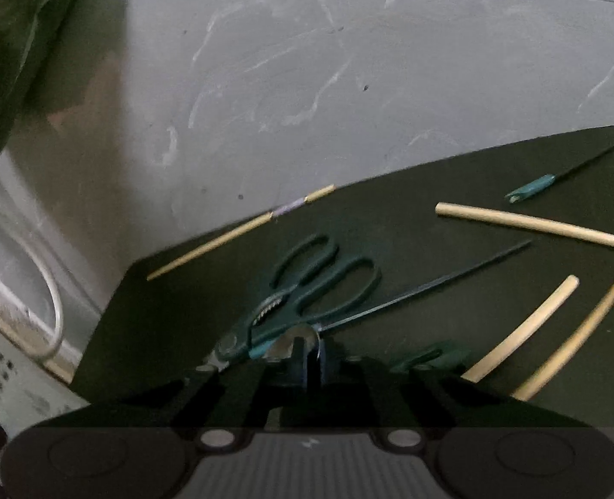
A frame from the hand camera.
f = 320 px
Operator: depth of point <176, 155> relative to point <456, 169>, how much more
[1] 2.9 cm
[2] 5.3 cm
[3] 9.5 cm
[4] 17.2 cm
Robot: [2] 5.3 cm
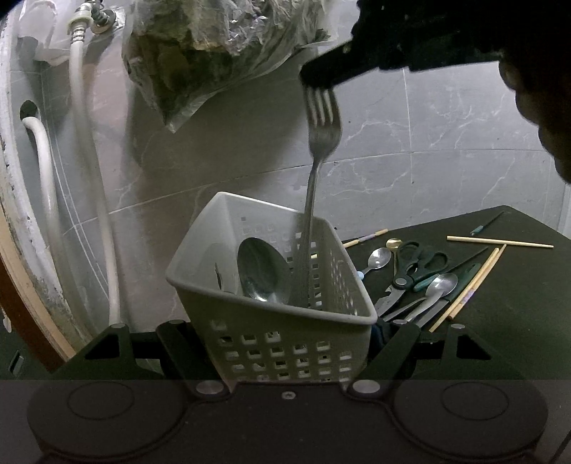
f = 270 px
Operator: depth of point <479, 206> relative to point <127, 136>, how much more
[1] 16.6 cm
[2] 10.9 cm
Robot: [1] 16.6 cm
